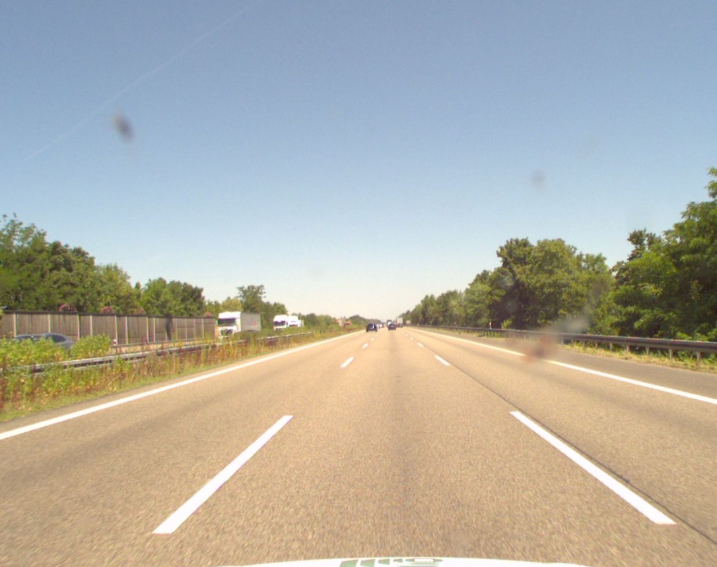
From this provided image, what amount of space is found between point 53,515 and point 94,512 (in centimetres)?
32

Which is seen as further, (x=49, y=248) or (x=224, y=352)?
(x=49, y=248)

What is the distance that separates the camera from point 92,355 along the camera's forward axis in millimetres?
18174

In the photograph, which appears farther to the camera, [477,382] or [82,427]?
[477,382]

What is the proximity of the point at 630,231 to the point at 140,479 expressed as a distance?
36692 millimetres

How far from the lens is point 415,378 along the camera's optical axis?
16884mm

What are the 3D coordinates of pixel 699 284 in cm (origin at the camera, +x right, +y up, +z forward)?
(1700, -8, 3125)

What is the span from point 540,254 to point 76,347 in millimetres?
40211

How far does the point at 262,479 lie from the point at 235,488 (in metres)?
0.38

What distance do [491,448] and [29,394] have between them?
10.3m

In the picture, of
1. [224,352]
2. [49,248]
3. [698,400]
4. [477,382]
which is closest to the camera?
[698,400]

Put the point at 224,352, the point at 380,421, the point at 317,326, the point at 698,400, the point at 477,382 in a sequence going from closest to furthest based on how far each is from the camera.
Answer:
the point at 380,421 < the point at 698,400 < the point at 477,382 < the point at 224,352 < the point at 317,326

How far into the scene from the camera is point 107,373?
16575 mm

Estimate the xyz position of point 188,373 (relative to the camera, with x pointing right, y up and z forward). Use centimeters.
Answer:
(-554, -295, 2111)

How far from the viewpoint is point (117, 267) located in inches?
3057

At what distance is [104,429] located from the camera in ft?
32.1

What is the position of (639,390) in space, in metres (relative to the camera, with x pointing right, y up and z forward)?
(5.92, -2.24, 13.13)

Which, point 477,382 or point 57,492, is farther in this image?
point 477,382

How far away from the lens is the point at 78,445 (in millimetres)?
8479

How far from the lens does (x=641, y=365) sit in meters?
20.2

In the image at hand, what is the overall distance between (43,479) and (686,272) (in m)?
28.6

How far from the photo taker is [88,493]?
5.90 m

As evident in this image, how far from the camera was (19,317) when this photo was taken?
50.3m
